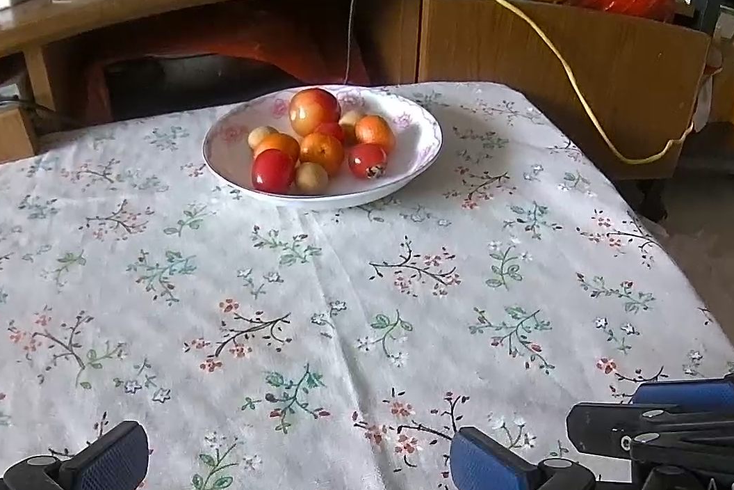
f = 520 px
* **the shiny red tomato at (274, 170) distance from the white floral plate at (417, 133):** 12.7 cm
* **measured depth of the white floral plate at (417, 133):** 38.4 cm
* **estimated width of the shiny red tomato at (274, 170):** 2.8 cm
